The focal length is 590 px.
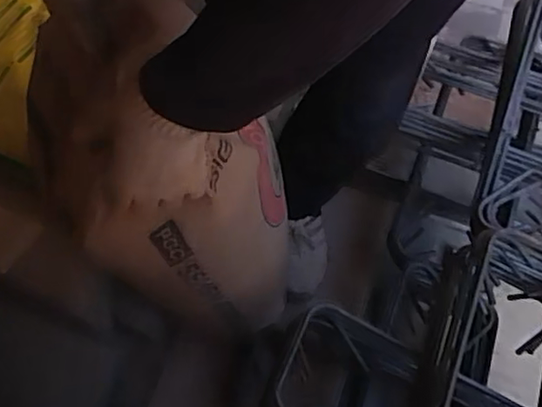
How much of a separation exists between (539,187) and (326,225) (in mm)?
340

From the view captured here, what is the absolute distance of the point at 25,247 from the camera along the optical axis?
0.835 meters

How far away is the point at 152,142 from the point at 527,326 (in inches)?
30.59

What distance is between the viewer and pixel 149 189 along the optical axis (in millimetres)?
473

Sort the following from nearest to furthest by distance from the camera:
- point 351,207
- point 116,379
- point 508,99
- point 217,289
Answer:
point 217,289 < point 508,99 < point 116,379 < point 351,207

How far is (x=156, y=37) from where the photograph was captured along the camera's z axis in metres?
0.600

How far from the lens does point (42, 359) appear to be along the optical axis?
0.950m

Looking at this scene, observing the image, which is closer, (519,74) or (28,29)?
(519,74)

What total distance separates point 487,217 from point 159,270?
40.2 cm

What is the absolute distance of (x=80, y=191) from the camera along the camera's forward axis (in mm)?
557

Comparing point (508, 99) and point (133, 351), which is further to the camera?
point (133, 351)

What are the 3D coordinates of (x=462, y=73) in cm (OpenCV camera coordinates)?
(31.6, -22.1, 103.2)

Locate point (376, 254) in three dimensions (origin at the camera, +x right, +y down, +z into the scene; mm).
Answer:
(178, 86, 1077)

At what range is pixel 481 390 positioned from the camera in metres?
0.810

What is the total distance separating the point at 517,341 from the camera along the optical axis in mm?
1010

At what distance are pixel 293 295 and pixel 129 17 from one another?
0.558 m

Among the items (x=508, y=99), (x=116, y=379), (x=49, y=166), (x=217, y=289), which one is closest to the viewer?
(x=49, y=166)

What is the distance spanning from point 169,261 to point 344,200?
0.509m

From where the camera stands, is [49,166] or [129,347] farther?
[129,347]

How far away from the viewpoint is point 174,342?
3.248ft

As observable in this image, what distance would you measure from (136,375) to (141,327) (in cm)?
7.9

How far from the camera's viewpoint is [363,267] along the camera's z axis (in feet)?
3.485

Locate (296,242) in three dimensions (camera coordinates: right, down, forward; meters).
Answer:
(0.038, 0.064, 1.022)
